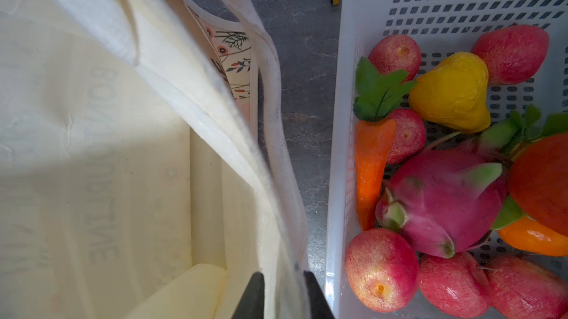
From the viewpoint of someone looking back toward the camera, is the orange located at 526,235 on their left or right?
left
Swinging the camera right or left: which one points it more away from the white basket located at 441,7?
left
